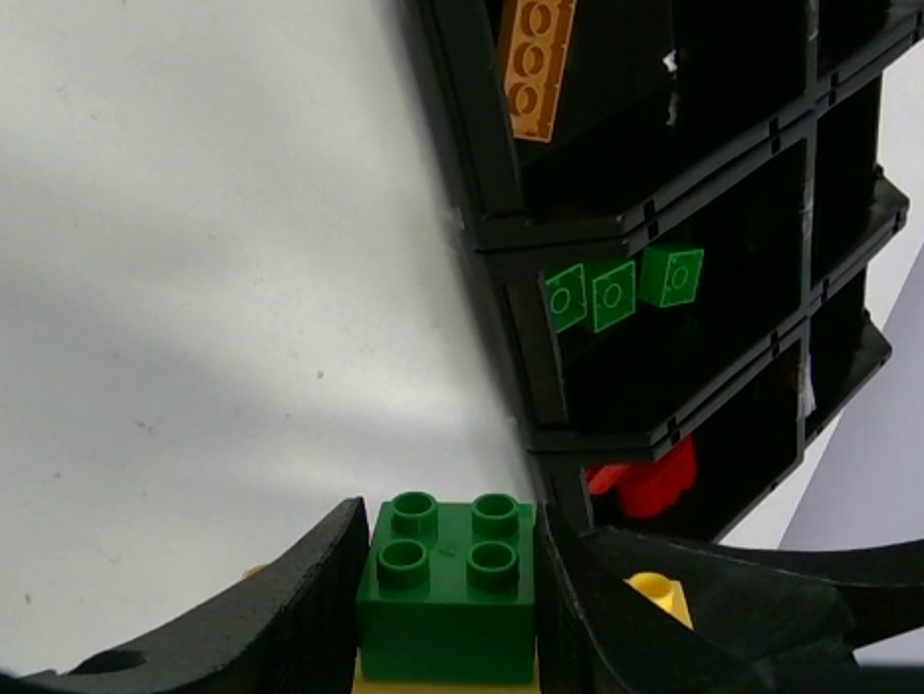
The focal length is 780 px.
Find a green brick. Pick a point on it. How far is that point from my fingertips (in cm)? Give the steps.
Where the fingertips would meet: pixel (448, 512), depth ≈ 14.9 cm
Green brick: pixel (447, 578), depth ≈ 13.4 cm
Ahead = object depth − fingertip depth = 13.4 − 14.9 = -1.5 cm
Right of the fingertips ≈ 0.0 cm
Down from the fingertips ≈ 1.0 cm
Straight-line distance = √(ahead² + right² + down²) = √((-1.5)² + 0.0² + 1.0²) = 1.8 cm
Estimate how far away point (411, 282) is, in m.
0.36
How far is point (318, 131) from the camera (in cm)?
29.9
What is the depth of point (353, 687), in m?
0.14
